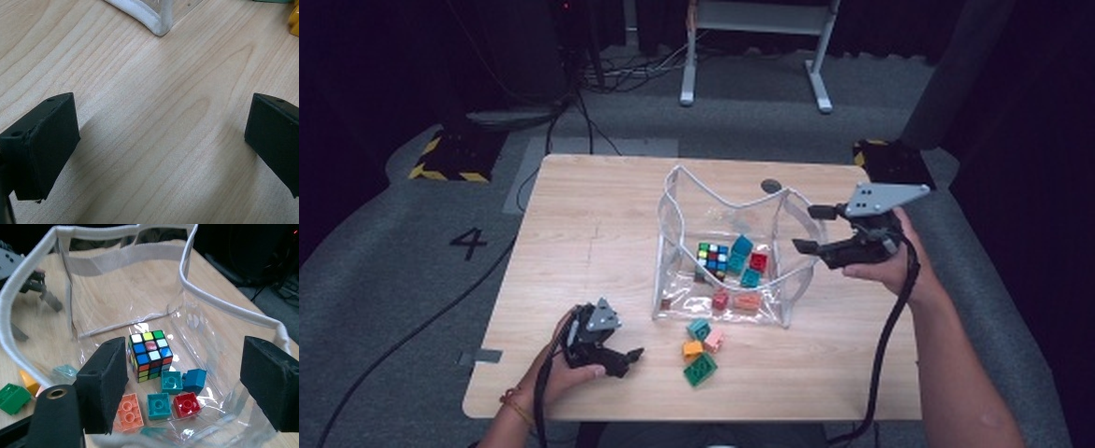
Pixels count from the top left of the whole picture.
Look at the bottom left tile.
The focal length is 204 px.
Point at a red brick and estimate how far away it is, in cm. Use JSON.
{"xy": [187, 404], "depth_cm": 30.0}
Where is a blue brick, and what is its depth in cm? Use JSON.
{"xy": [195, 379], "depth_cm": 31.8}
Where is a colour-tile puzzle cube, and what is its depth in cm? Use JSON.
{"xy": [150, 354], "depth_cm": 29.9}
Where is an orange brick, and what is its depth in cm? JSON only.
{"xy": [129, 411], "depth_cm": 27.9}
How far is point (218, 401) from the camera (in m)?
0.333
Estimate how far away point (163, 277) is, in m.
0.529
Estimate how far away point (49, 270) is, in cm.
46.5
